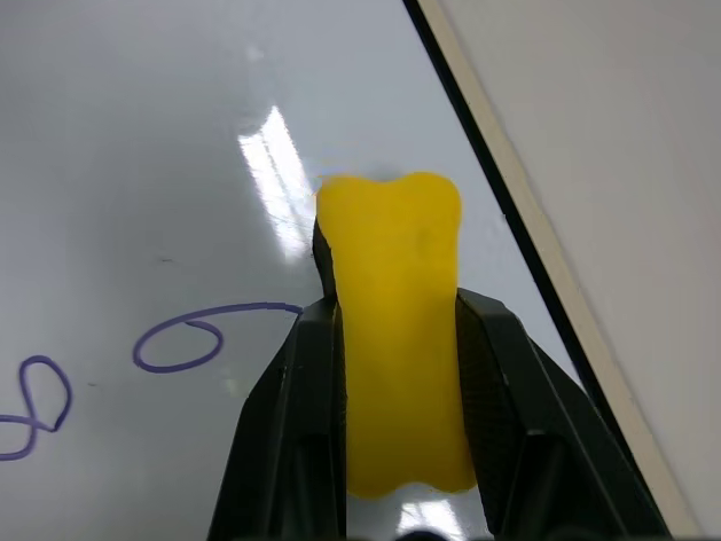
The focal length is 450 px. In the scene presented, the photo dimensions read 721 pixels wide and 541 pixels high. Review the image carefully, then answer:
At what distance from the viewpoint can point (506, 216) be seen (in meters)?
0.12

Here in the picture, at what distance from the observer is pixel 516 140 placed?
128 millimetres

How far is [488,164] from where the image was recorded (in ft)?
0.41

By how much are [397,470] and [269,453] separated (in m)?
0.03

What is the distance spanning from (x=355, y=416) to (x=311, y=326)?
0.069 feet

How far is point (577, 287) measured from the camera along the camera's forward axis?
0.396 ft

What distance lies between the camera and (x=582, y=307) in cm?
12.0

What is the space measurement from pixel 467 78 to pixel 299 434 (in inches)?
4.35

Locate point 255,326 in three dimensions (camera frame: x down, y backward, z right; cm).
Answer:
(1.4, -11.8, -2.8)

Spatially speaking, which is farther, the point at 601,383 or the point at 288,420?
the point at 601,383

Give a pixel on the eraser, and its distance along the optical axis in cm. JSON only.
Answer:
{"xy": [396, 328], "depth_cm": 9.2}

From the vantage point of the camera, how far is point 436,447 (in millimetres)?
87

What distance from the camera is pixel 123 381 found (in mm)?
114

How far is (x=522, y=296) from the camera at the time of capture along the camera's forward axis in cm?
11.5

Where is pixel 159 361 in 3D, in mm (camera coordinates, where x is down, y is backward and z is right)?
(23, -115, -51)

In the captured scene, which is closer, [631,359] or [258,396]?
[258,396]

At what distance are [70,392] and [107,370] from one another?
10 millimetres

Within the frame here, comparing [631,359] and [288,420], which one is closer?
[288,420]
